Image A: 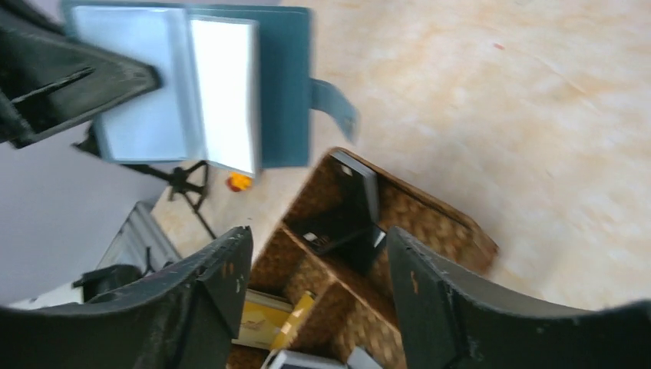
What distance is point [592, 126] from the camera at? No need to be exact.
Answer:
The scene depth at point [592, 126] is 31 cm.
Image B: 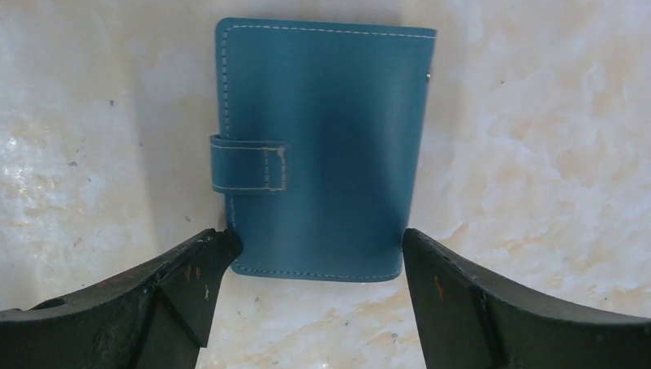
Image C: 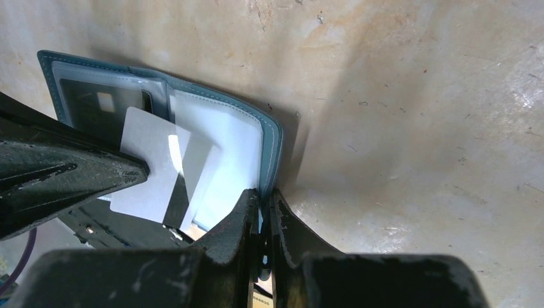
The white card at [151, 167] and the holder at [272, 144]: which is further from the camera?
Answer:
Of the white card at [151, 167] and the holder at [272, 144], the one sitting further away is the white card.
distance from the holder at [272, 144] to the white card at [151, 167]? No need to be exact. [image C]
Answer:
The distance separating the holder at [272, 144] and the white card at [151, 167] is roughly 8 cm.
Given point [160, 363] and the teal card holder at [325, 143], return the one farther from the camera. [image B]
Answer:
Between point [160, 363] and the teal card holder at [325, 143], the object deeper in the scene is the teal card holder at [325, 143].
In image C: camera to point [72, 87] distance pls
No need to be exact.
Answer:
In camera coordinates, point [72, 87] has a depth of 16 cm.
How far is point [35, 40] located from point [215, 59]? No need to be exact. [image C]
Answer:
The segment joining point [35, 40] and point [215, 59] has a length of 16 cm.
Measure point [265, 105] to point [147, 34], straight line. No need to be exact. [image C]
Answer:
The actual distance between point [265, 105] and point [147, 34] is close to 8 cm.
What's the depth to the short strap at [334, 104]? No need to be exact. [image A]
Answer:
The short strap at [334, 104] sits 20 cm from the camera.
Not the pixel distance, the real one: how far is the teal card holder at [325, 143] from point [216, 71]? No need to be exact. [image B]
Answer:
The teal card holder at [325, 143] and point [216, 71] sit about 5 cm from each other.
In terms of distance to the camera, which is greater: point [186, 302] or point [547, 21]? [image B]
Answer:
In terms of distance to the camera, between point [186, 302] and point [547, 21] the larger belongs to point [547, 21].
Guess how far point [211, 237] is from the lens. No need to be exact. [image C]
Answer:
Seen from the camera, point [211, 237] lies at a depth of 8 cm.
